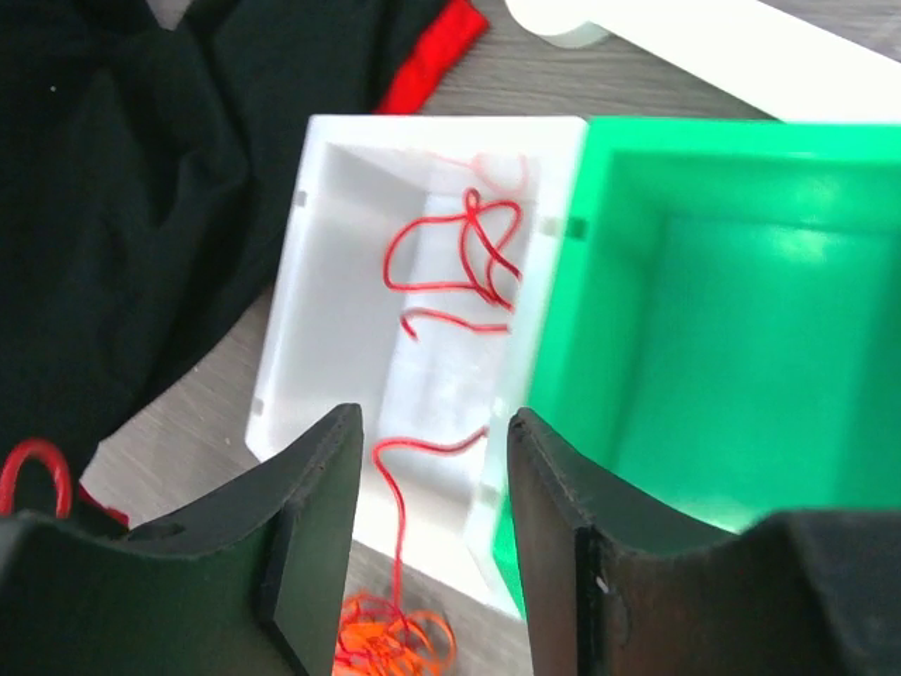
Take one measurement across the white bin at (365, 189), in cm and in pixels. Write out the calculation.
True size ≈ 18.1 cm
Edges: (377, 549), (439, 117)
Size in pixels = √((439 − 377)² + (549 − 117)²) = 436 px
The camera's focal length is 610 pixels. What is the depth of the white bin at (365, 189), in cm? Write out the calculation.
Distance from the camera = focal length × true size / size in pixels = 610 × 18.1 / 436 = 25.3 cm
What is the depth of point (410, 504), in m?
0.274
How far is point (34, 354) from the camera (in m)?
0.272
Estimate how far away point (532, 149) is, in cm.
19.9
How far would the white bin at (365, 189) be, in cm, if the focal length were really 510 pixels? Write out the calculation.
Distance from the camera = focal length × true size / size in pixels = 510 × 18.1 / 436 = 21.2 cm
